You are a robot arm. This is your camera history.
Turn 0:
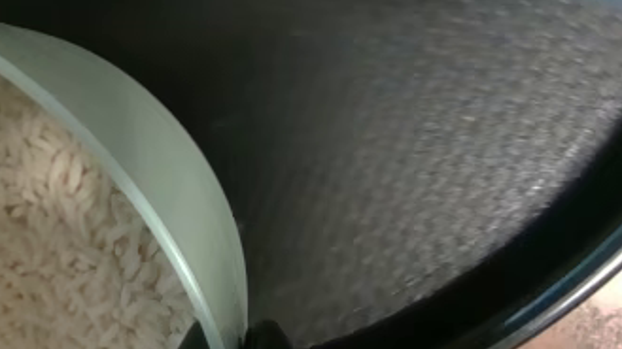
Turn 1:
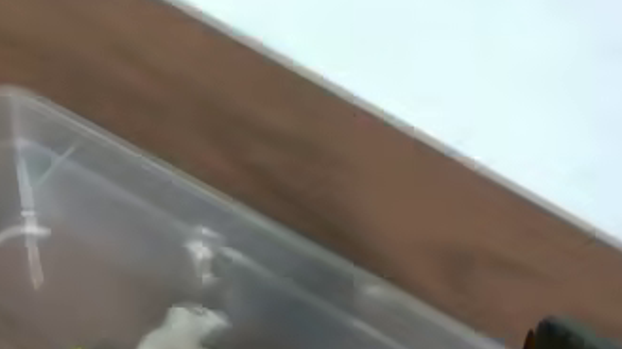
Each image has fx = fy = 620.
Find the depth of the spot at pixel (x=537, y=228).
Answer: Approximately 48.7 centimetres.
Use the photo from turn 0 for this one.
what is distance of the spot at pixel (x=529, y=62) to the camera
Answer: Approximately 16.8 centimetres.
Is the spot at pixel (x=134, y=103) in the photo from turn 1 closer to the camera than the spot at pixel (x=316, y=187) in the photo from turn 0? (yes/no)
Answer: No.
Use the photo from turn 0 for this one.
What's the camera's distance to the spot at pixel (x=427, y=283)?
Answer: Approximately 18.0 centimetres.
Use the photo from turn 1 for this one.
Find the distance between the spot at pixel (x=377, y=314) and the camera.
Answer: Approximately 30.7 centimetres.
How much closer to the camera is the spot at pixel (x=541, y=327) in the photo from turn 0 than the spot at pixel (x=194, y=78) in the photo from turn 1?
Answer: 30.8 centimetres.
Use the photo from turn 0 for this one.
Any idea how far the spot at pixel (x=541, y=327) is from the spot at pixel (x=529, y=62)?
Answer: Approximately 6.8 centimetres.
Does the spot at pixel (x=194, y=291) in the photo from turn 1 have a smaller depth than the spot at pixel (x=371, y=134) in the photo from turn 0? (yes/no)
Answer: No.
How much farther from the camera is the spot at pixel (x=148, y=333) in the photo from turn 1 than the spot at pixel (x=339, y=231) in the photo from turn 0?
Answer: 16.2 centimetres.
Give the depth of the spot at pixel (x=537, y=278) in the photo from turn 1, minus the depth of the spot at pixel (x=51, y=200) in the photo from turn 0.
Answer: 35.3 centimetres.
